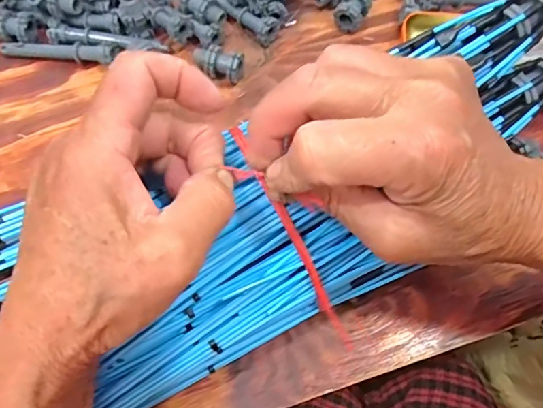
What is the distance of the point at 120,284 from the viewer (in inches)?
7.22

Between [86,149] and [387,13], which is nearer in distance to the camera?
[86,149]

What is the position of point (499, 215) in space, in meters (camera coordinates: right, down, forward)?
(0.093, 0.005, 0.203)

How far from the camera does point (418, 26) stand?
1.344 feet

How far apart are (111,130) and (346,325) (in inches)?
7.88

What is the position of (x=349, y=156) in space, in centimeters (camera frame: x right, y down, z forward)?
(2.8, -1.7, 18.0)

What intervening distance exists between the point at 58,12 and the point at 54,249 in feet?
0.955

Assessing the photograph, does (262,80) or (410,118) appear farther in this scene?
(262,80)

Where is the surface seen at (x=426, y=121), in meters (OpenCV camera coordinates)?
(0.057, -0.030, 0.185)

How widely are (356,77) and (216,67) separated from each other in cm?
21.9

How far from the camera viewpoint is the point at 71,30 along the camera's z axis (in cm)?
41.4

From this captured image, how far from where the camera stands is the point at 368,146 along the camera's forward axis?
0.590 feet

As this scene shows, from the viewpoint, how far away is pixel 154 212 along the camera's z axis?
200 millimetres

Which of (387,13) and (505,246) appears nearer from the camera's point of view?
(505,246)

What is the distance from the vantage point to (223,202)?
20.6 centimetres

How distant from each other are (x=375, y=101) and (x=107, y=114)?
0.104 metres

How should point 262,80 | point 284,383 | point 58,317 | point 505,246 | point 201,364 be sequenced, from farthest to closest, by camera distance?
point 262,80
point 284,383
point 201,364
point 505,246
point 58,317

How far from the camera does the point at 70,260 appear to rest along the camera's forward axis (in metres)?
0.185

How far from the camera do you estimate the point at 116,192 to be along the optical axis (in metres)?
0.191

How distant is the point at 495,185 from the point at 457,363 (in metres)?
0.390

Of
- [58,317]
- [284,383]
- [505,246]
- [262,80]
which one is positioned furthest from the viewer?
[262,80]

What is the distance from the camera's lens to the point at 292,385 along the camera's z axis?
30.6 centimetres

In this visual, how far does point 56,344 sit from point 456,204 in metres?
0.159
